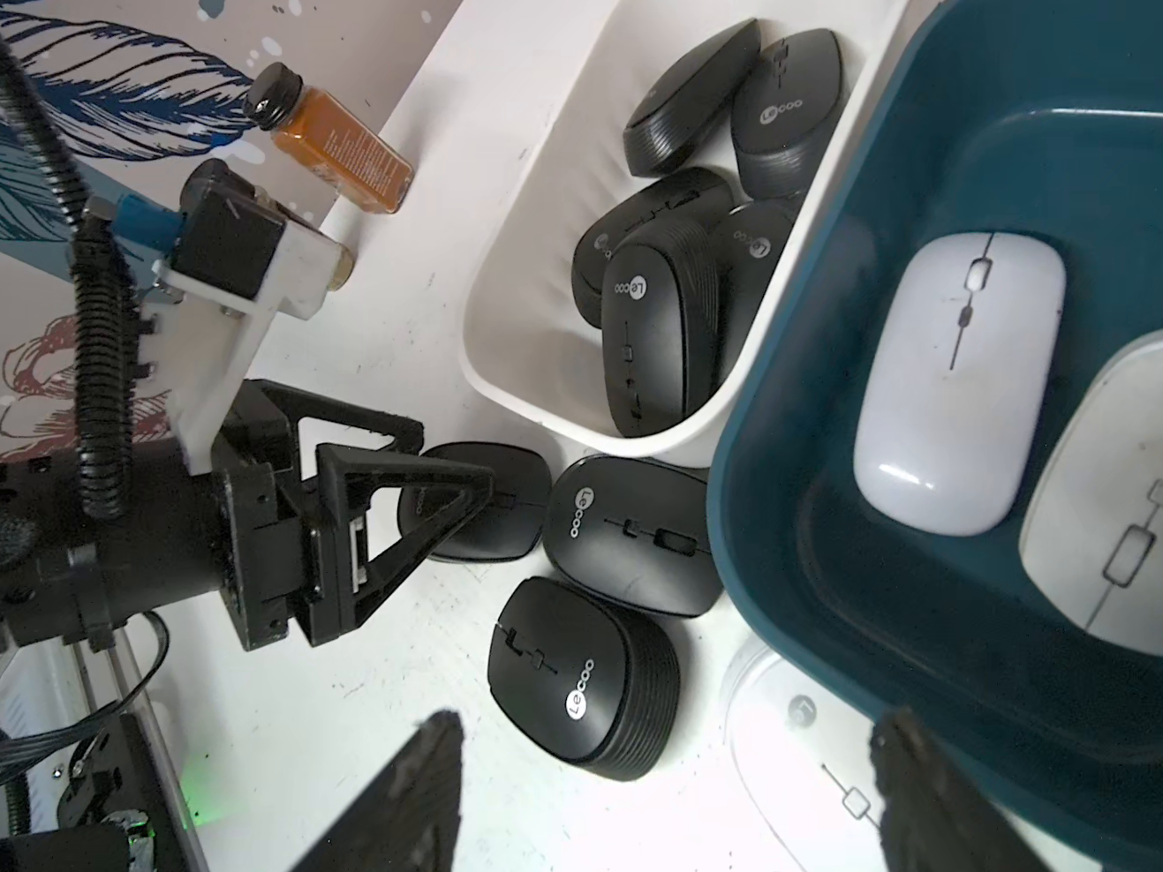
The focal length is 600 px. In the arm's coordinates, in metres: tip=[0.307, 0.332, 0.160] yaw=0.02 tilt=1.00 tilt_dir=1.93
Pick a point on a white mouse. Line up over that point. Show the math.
White mouse: pixel (798, 761)
Where the gripper would land: (839, 729)
Gap right in the image ~ -0.014 m
Gap up in the image ~ -0.009 m
Image right, in the arm's axes = (cos(yaw), sin(yaw)) = (cos(0.02), sin(0.02)) = (1.000, 0.020)
Image up, in the arm's axes = (-sin(yaw), cos(yaw)) = (-0.020, 1.000)
Move = gap right * image right + gap up * image up = -0.014 * (1.000, 0.020) + (-0.009) * (-0.020, 1.000) = (-0.014, -0.009) m
New position = tip + move = (0.307, 0.332) + (-0.014, -0.009) = (0.293, 0.323) m
Length of the move = sqrt((-0.014)**2 + (-0.009)**2) = 0.017 m
Already lined up (within 0.02 m)? 0.017 < 0.02, so yes
